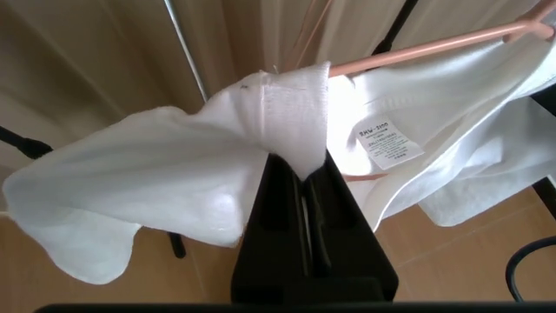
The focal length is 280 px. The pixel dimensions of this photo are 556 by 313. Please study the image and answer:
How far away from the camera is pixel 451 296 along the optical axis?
120.8 cm

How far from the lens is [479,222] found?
131.8 centimetres

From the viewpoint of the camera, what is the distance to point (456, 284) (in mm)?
1218

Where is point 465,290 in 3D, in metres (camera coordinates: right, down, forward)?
(0.817, 0.578, 1.210)

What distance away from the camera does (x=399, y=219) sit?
1322mm

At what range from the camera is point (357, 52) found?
89.8 centimetres

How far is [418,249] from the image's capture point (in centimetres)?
127.1

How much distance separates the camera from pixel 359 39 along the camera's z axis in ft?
2.747

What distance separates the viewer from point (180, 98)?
0.856 m

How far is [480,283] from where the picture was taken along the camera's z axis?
47.97 inches

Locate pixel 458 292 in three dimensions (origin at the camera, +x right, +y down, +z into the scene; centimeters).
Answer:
(78.6, 58.4, 120.7)

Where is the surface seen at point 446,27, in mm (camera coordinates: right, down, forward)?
(531, -404, 875)
